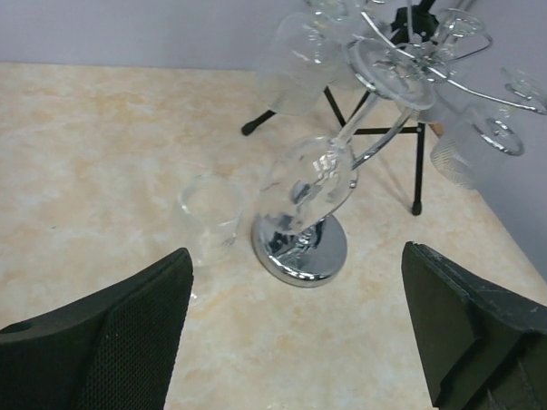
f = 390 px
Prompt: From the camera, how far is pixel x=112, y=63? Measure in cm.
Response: Maybe 68.4cm.

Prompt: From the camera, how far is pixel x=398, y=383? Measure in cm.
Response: Maybe 50.6cm.

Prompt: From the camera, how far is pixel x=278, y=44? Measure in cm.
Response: Maybe 34.8cm.

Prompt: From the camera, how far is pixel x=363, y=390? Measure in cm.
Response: Maybe 48.7cm.

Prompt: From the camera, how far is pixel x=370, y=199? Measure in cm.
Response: Maybe 69.4cm.

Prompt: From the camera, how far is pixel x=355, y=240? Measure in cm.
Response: Maybe 62.7cm.

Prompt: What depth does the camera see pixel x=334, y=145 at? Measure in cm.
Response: Estimated at 33.9cm.

